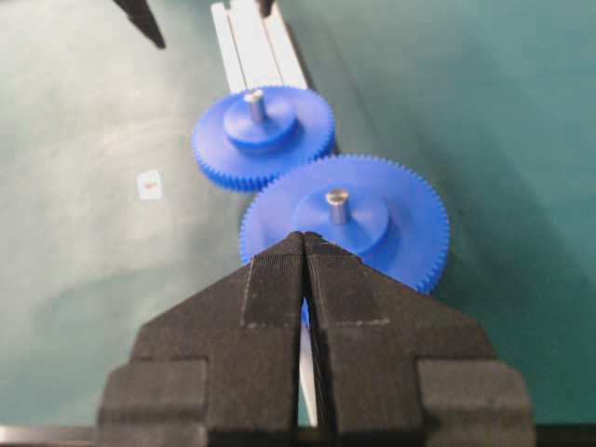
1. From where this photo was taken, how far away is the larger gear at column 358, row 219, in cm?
34.8 centimetres
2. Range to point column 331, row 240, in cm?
34.1 centimetres
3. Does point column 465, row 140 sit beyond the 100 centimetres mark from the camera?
No
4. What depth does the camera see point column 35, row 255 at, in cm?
45.5 centimetres
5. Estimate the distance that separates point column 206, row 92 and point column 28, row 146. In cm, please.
16.6 centimetres
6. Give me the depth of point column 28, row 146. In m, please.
0.542 metres
